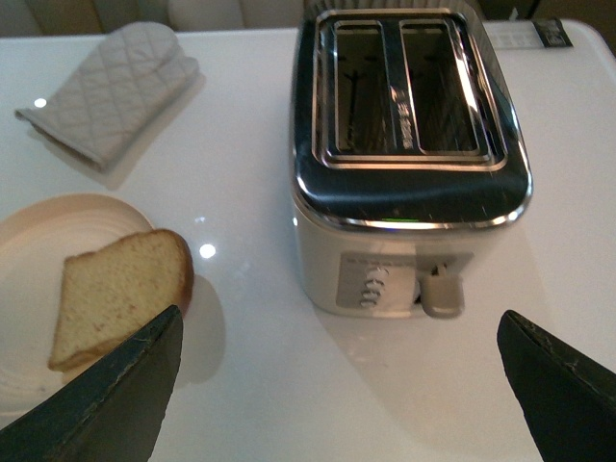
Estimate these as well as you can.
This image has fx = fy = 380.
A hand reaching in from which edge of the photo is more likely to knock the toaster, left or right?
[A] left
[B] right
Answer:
[B]
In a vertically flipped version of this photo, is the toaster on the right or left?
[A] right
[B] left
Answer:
[A]
